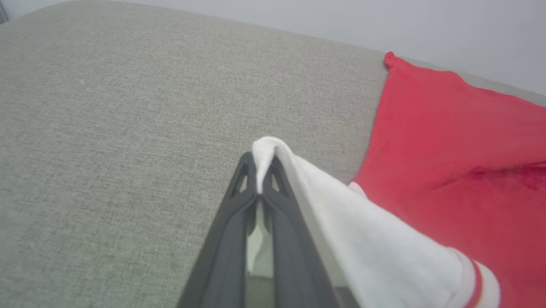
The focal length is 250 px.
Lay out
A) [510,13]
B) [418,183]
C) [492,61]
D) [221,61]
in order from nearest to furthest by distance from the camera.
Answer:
[418,183] → [221,61] → [510,13] → [492,61]

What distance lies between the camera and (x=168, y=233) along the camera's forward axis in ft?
0.470

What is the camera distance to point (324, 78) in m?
0.281

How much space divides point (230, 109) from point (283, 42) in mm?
179

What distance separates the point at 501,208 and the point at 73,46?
0.432 meters

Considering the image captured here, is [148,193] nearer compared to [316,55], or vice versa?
[148,193]

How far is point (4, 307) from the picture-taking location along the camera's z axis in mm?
110

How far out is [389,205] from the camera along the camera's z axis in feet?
0.585

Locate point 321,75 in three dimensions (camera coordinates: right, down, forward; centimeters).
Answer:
(5.7, -9.1, 28.5)

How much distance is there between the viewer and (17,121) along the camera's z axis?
17.2 cm

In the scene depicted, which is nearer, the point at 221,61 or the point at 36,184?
the point at 36,184

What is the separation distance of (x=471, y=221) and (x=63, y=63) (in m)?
0.379

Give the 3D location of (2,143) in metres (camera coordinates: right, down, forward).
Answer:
(-0.186, -0.007, 0.159)

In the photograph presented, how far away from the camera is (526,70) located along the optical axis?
599mm

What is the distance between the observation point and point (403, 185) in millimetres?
193

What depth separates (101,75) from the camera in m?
0.221

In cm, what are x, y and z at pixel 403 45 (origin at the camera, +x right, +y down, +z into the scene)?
(31.7, -26.2, 58.4)

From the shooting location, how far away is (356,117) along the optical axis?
0.240m

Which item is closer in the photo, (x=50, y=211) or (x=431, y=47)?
(x=50, y=211)

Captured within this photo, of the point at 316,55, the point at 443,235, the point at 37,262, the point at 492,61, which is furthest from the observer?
the point at 492,61

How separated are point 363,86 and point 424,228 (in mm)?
172

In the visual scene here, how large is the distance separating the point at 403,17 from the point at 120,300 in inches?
26.55

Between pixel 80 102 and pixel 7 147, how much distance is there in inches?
2.24
